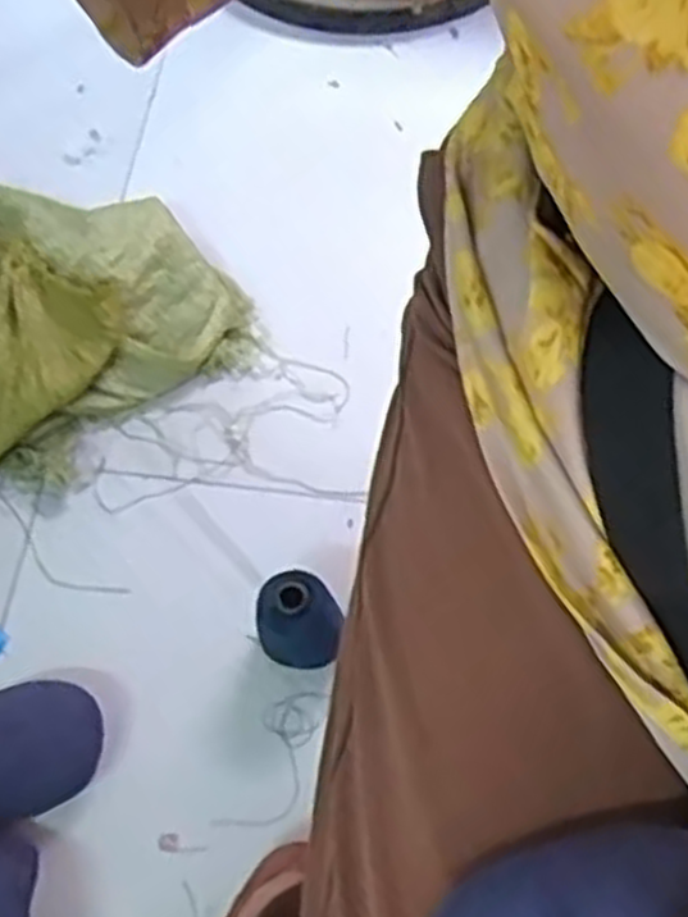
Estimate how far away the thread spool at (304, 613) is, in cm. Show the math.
Endpoints: (299, 569), (299, 669)
Actual size ≈ 7.6 cm
Size in the image = 669 - 569 = 100 px
Focal length ≈ 1010 px
Depth = focal length · actual size / size in the image = 1010 · 7.6 / 100 = 76.8 cm
